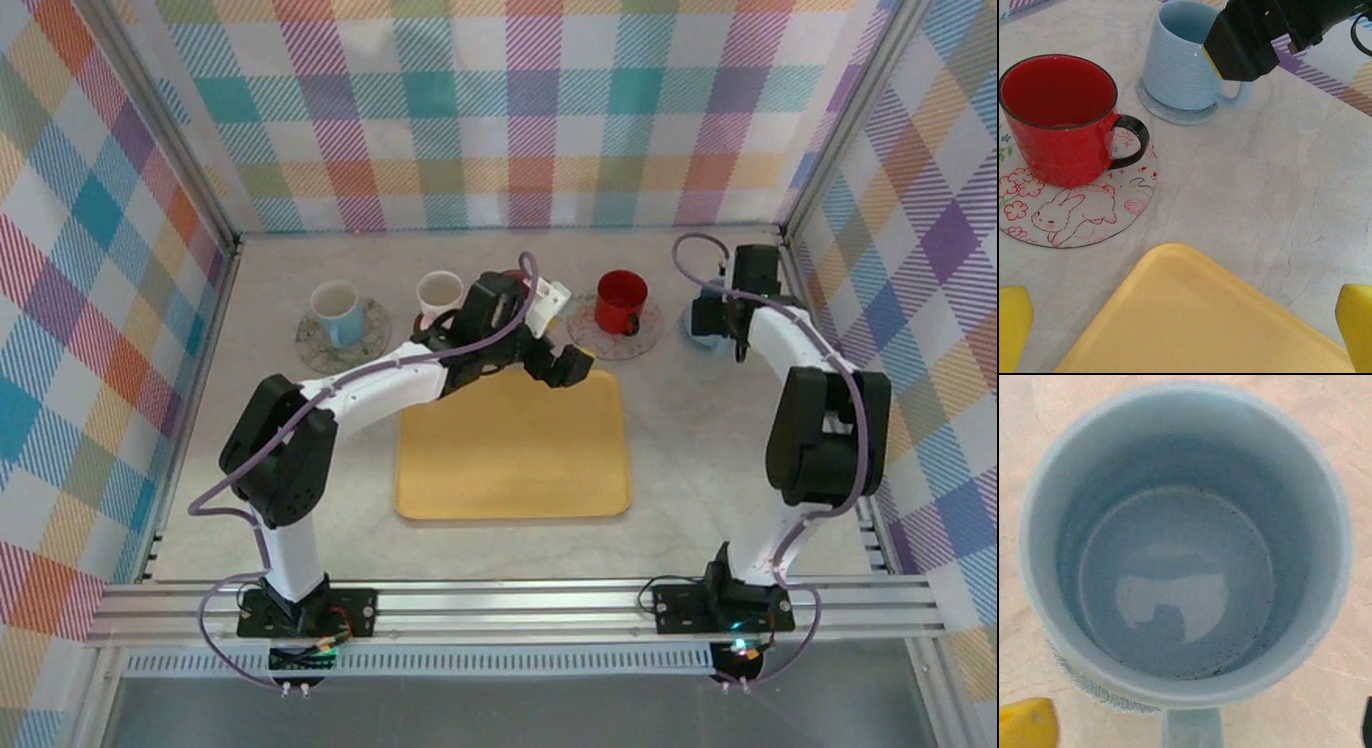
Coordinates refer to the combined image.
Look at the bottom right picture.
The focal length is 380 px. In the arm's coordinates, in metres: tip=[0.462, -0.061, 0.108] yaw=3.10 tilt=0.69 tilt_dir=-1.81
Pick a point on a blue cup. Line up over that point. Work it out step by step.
Blue cup: pixel (1181, 565)
Spot straight below the gripper: (1211, 717)
Error right in the picture ≈ 0.000 m
Error up in the picture ≈ 0.060 m
Picture right, in the arm's axes = (cos(yaw), sin(yaw)) = (cos(3.10), sin(3.10)) = (-0.999, 0.042)
Picture up, in the arm's axes = (-sin(yaw), cos(yaw)) = (-0.042, -0.999)
Move = error right × picture right + error up × picture up = 0.000 × (-0.999, 0.042) + 0.060 × (-0.042, -0.999) = (-0.003, -0.060) m
Goal = tip + move = (0.462, -0.061) + (-0.003, -0.060) = (0.459, -0.121) m
Distance to move = √((-0.003)² + (-0.060)²) = 0.060 m
Lined up to begin with (within 0.02 m)? 0.060 ≥ 0.02, so no
